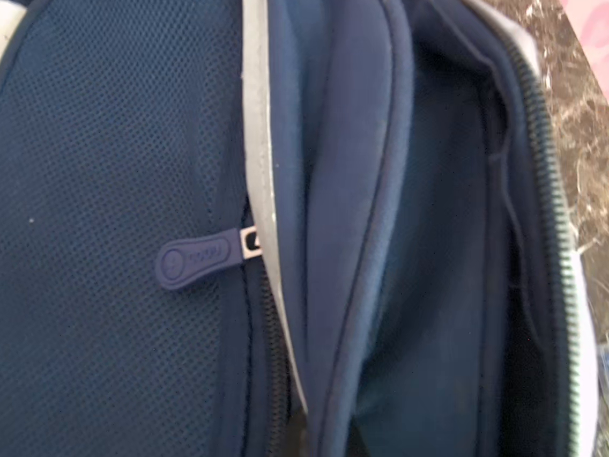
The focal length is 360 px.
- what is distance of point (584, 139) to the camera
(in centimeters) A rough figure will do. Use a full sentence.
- The camera sees point (584, 139) at a depth of 42 centimeters.
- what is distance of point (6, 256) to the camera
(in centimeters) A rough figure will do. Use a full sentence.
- The camera sees point (6, 256) at a depth of 13 centimeters.
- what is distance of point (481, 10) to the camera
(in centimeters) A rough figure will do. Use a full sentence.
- The camera sees point (481, 10) at a depth of 8 centimeters.
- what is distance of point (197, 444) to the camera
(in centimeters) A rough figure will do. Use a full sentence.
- The camera sees point (197, 444) at a depth of 12 centimeters.
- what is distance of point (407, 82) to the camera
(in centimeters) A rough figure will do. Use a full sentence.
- The camera sees point (407, 82) at a depth of 8 centimeters.
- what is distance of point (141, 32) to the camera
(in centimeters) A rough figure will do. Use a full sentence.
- The camera sees point (141, 32) at a depth of 13 centimeters.
